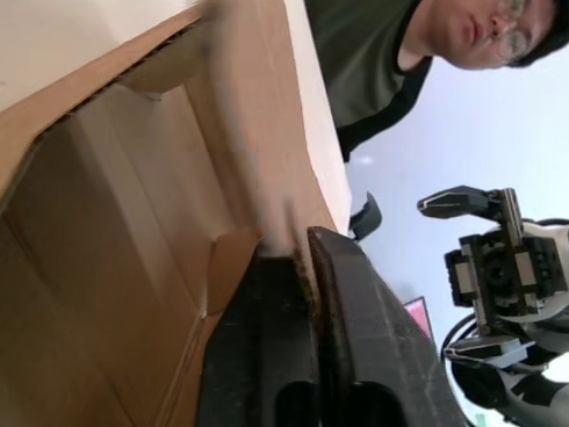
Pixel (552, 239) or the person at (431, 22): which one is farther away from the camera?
the person at (431, 22)
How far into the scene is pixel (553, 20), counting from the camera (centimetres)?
approx. 86.2 centimetres
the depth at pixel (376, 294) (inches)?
approx. 2.7 inches
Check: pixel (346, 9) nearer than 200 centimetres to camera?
yes
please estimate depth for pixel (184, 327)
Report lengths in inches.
approx. 5.8 inches
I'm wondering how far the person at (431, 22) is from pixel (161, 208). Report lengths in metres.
approx. 0.887 metres
